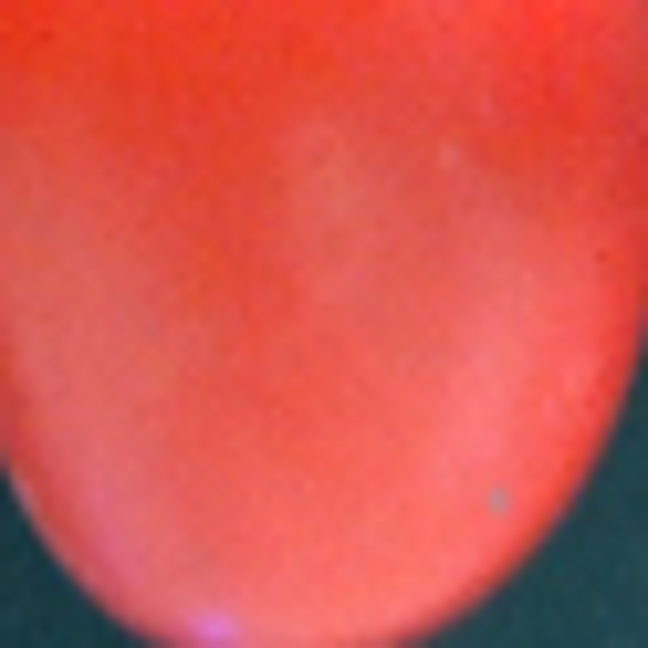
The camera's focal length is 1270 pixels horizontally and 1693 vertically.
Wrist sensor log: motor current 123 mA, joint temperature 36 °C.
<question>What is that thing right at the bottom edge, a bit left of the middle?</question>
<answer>A small purplish-pink bright spot</answer>
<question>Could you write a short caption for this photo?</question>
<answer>A blurry close-up of a smooth, rounded red object against a dark teal background.</answer>
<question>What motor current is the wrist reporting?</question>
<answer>The wrist is reporting a motor current of 123 mA.</answer>
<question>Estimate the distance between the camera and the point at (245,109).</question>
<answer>67 mm</answer>
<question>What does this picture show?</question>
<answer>It shows a soft-focus close-up of a red object with a rounded lower end, filling most of the view in front of a dark blue-green surface.</answer>
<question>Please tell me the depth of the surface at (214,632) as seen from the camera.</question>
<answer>80 mm</answer>
